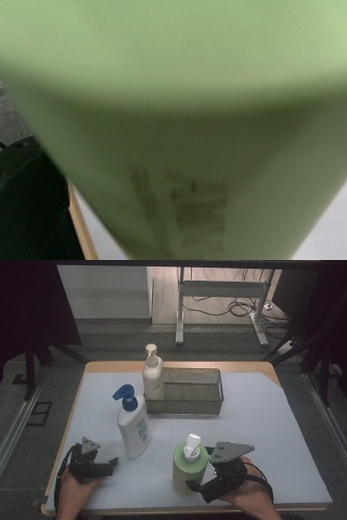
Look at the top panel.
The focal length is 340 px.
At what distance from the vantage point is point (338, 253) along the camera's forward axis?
0.190m

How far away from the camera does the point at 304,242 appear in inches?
7.69

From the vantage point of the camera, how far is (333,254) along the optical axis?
190 mm

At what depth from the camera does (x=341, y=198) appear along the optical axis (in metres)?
0.208

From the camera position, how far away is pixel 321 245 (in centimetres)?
19.3
